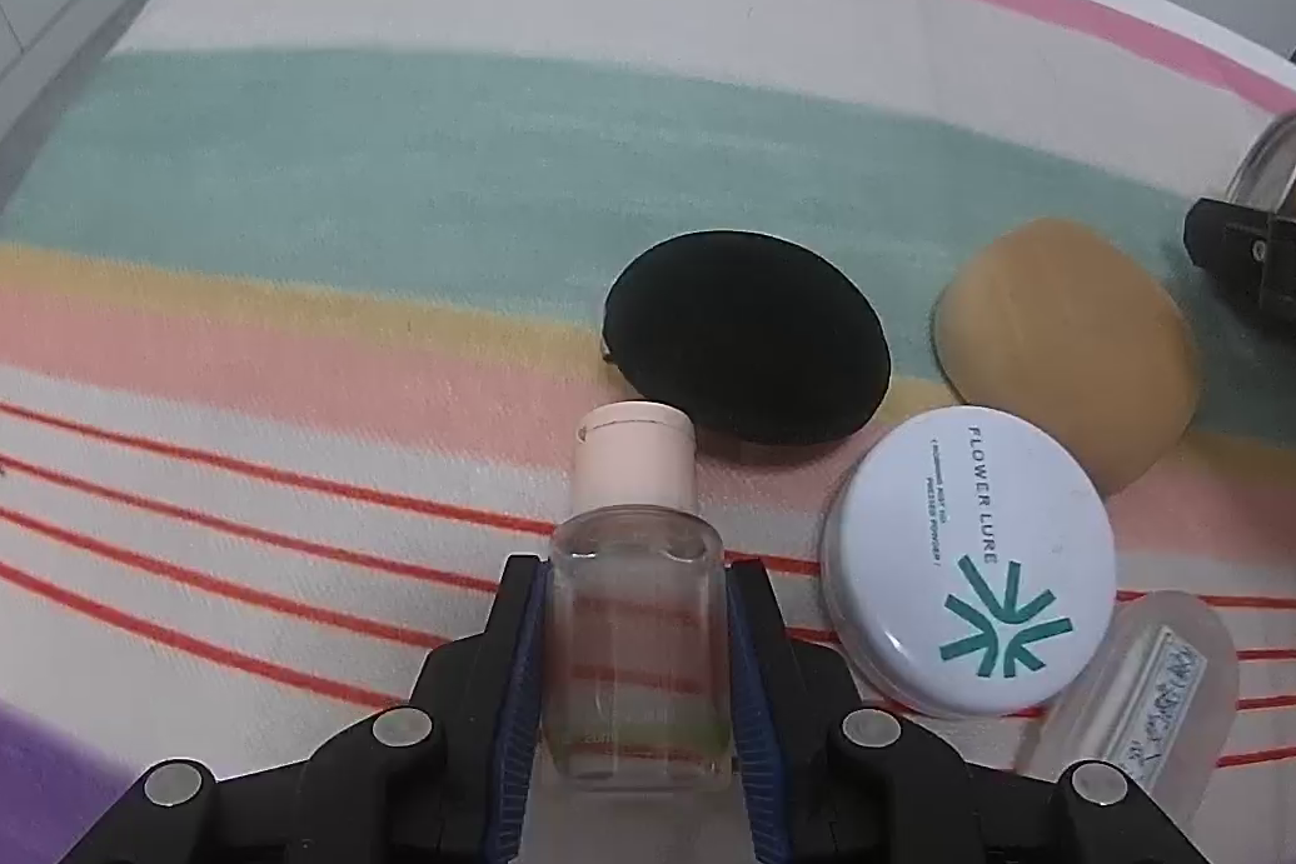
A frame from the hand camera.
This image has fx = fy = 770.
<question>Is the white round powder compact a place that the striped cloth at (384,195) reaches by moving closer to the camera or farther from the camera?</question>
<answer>Closer</answer>
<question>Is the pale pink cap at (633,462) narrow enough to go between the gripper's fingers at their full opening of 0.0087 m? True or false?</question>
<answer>False</answer>
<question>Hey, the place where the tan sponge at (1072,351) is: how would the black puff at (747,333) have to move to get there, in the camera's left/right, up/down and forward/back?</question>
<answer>Right by 0.070 m; down by 0.003 m; back by 0.004 m</answer>
